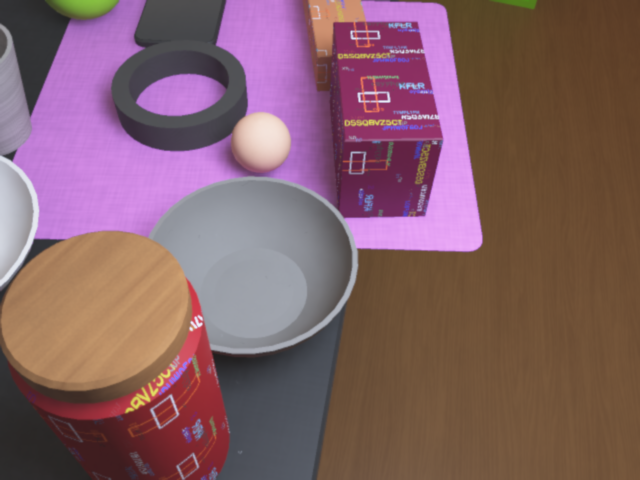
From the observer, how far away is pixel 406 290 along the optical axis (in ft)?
3.909

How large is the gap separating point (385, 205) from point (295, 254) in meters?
0.071

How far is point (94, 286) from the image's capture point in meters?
0.245

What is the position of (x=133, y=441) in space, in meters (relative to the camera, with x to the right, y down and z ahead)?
(-0.073, 0.078, 0.257)

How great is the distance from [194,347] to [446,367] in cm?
90.5

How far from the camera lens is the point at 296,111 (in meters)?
0.524

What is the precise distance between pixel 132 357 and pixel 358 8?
0.408m

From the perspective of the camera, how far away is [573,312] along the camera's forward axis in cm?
117.2

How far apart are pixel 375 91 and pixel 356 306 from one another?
0.773 m

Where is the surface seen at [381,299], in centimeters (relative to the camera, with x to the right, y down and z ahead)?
(11.0, 10.6, 117.9)

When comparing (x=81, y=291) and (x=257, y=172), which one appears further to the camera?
(x=257, y=172)

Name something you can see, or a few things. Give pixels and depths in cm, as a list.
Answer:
- ball (260,142): 45.1 cm

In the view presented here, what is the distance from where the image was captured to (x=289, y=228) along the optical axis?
0.434 meters

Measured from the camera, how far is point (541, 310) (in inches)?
46.17

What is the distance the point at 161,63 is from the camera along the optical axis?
0.532 metres

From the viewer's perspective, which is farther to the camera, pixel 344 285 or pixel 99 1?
pixel 99 1

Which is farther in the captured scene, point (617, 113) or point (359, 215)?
point (617, 113)

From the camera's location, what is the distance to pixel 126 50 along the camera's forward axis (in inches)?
22.23
